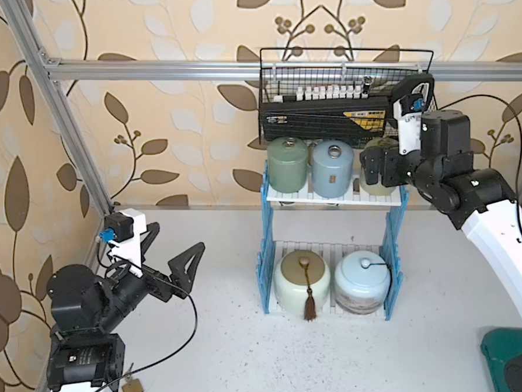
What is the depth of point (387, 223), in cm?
101.7
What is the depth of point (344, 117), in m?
0.830
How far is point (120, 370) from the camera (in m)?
0.560
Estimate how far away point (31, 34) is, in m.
0.875
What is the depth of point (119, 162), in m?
1.149
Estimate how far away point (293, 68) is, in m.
0.917
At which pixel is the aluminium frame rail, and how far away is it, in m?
(45, 72), 0.932 m
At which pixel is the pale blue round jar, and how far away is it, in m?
(361, 279), 0.917 m
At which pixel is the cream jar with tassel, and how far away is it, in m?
(302, 277), 0.928 m
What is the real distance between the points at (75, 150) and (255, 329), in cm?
64.6
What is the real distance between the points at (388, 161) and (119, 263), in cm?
45.0
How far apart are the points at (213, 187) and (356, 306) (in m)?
0.540
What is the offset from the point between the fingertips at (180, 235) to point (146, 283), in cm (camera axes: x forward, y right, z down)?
-6.9, -3.2, 7.3
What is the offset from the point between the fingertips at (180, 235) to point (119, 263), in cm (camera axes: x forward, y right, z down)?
-11.3, -5.4, 4.3
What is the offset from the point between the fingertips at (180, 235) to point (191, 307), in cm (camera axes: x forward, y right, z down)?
-12.6, 4.6, 10.1
